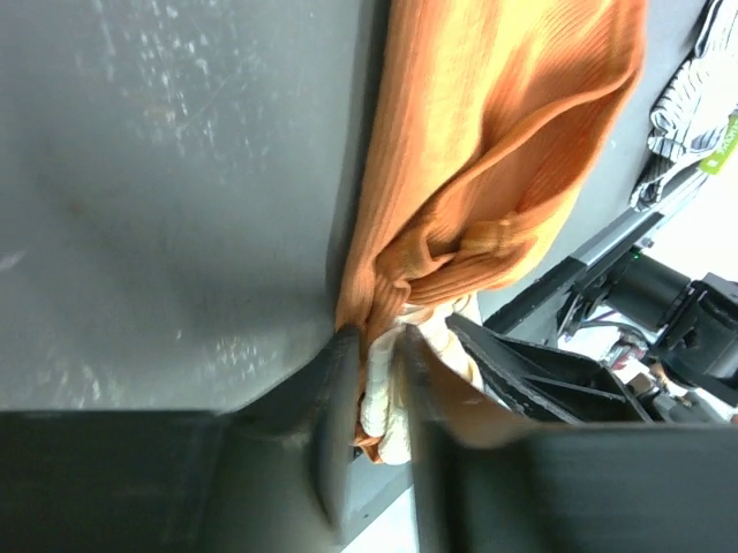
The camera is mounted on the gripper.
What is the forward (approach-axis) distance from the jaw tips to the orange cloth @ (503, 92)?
Roughly 0.04 m ahead of the tips.
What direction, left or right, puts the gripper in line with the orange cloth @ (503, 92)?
Confirmed: right.
